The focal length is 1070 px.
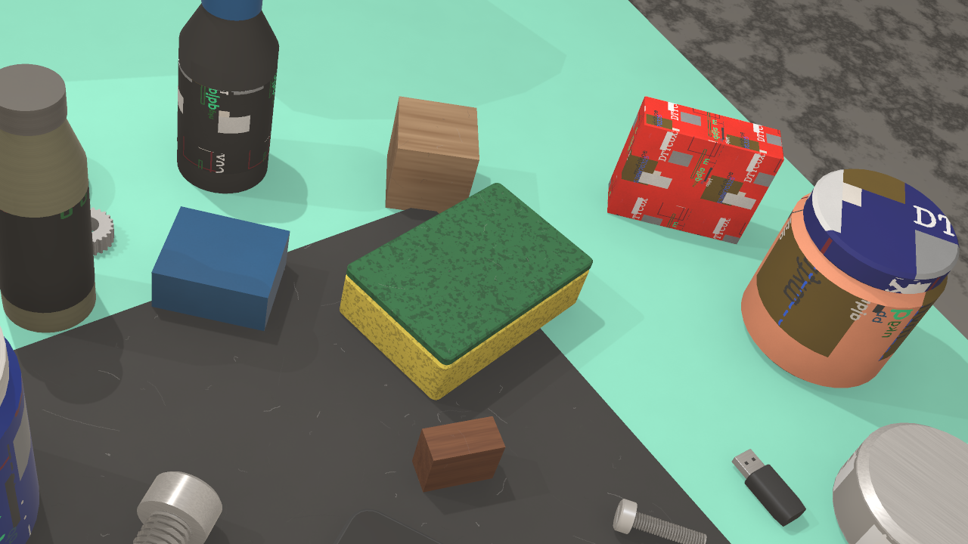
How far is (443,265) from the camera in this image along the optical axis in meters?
0.545

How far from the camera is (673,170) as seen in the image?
629mm

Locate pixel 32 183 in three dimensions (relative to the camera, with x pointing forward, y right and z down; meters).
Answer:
(0.444, -0.188, -0.037)

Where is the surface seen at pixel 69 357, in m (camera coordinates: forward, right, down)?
(0.502, -0.195, 0.040)

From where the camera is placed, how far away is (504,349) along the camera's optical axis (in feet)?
1.819

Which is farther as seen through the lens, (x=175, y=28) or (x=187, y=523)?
(x=175, y=28)

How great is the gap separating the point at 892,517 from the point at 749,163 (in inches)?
8.53

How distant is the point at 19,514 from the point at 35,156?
0.473 ft

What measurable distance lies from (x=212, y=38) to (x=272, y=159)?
10.7cm

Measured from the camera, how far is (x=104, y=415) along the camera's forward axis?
485 millimetres

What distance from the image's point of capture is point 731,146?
61.2 centimetres

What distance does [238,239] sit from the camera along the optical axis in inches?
21.28

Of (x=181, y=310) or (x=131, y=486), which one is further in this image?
(x=181, y=310)

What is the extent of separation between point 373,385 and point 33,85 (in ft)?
0.680

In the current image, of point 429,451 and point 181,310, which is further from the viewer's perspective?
point 181,310

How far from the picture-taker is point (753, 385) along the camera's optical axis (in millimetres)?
589

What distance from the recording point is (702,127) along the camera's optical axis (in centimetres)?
61.7
